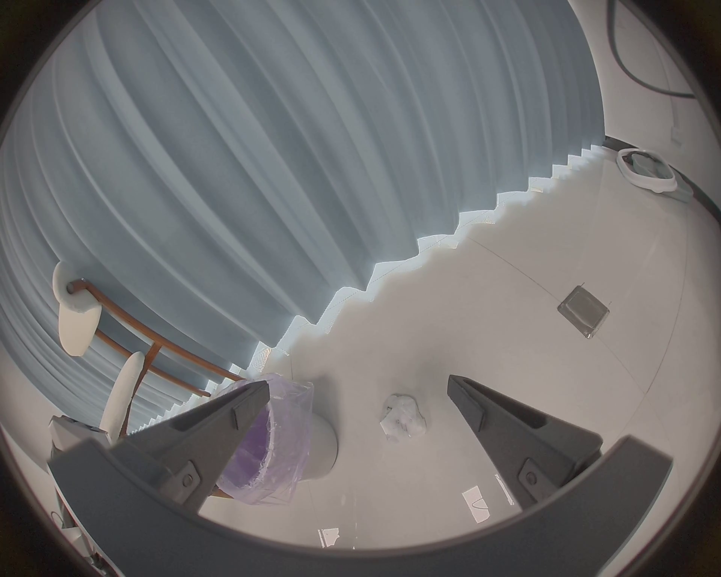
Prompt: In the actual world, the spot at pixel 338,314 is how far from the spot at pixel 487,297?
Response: 460 mm

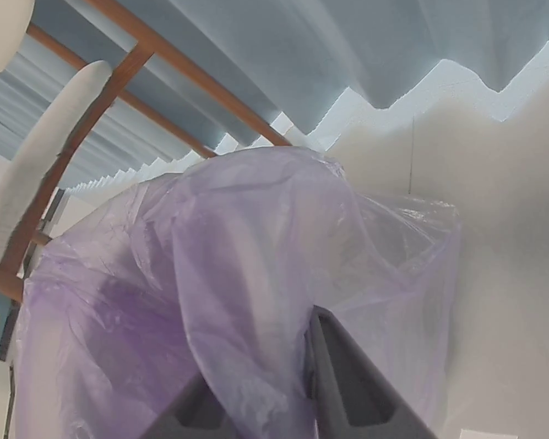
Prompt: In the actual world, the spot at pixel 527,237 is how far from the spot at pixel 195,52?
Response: 643 mm

